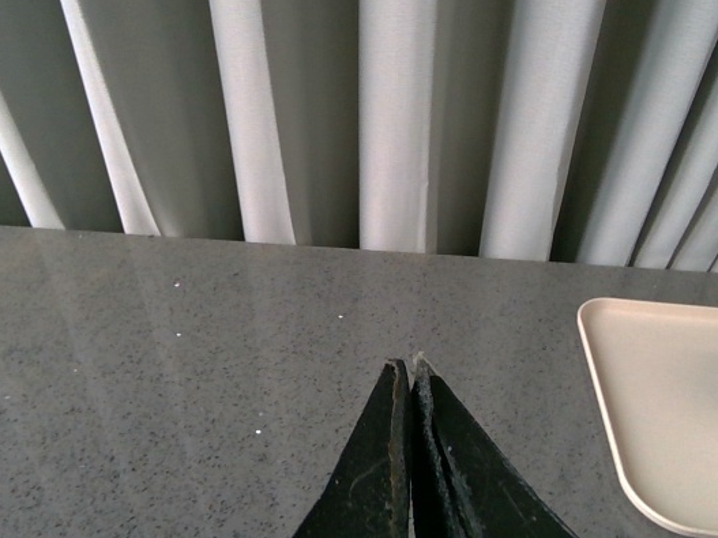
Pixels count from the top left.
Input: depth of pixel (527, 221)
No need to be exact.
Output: 55 centimeters
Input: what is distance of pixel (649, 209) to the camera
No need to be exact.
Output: 52 centimeters
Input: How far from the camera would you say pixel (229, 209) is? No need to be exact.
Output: 64 centimeters
